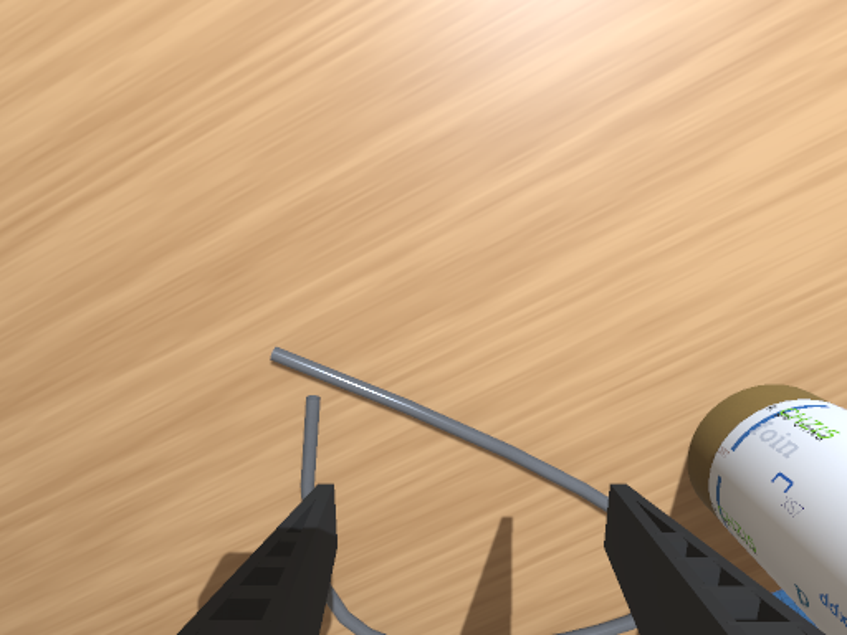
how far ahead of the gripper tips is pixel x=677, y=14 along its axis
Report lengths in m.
approximately 0.071m
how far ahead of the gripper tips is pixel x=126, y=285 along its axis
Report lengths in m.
approximately 0.069m
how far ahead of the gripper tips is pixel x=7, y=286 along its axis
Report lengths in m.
approximately 0.069m
